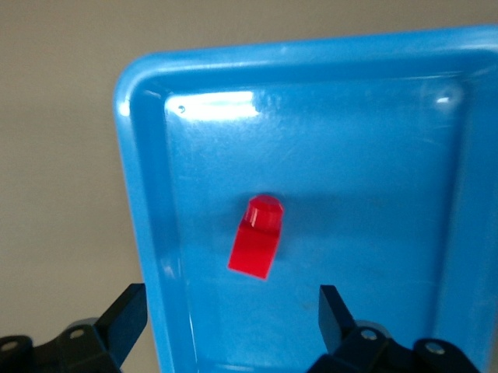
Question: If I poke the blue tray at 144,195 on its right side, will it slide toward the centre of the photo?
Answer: no

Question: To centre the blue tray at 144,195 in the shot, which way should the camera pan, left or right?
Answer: left

